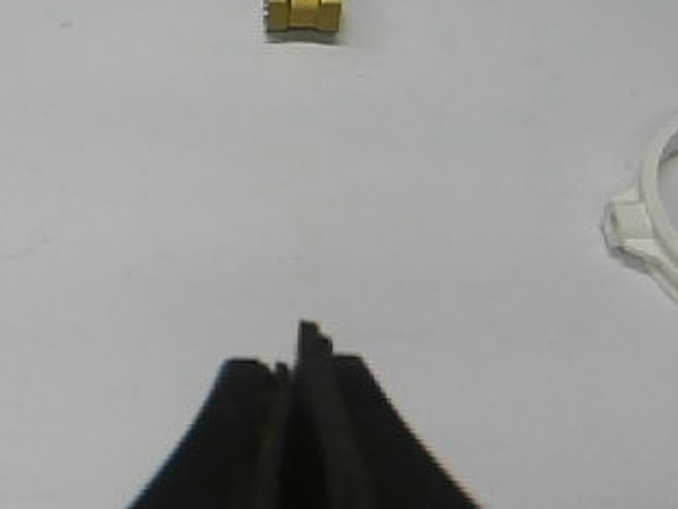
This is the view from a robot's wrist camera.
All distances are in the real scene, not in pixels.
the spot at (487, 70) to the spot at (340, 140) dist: 8.5 cm.
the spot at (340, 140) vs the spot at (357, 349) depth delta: 6.5 cm.
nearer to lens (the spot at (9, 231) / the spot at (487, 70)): The spot at (9, 231).
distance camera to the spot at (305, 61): 47.5 cm.
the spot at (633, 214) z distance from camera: 41.8 cm.
